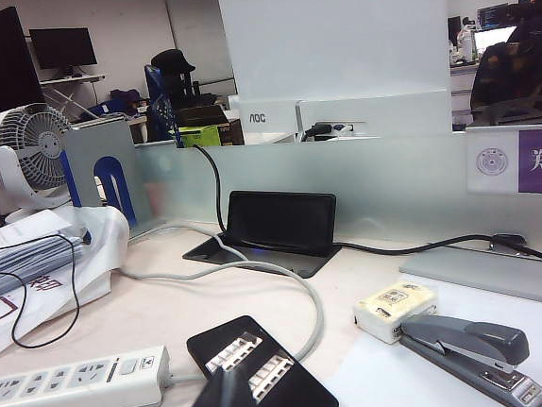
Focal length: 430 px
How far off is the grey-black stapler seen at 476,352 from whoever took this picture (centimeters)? 36.7 cm
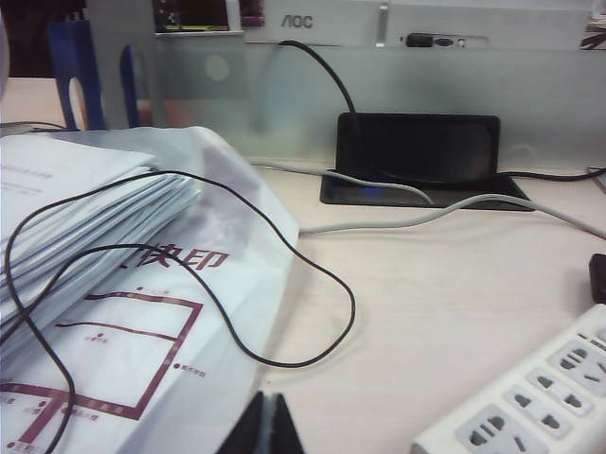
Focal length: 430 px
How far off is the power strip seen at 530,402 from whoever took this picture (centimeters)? 24.0 cm
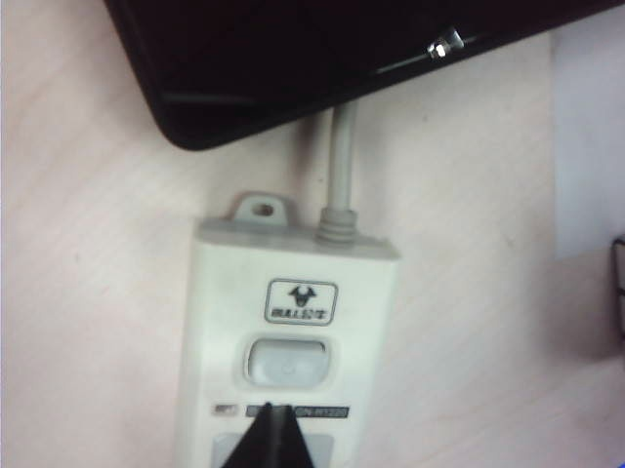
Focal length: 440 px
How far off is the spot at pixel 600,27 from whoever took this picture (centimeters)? 14.2 cm
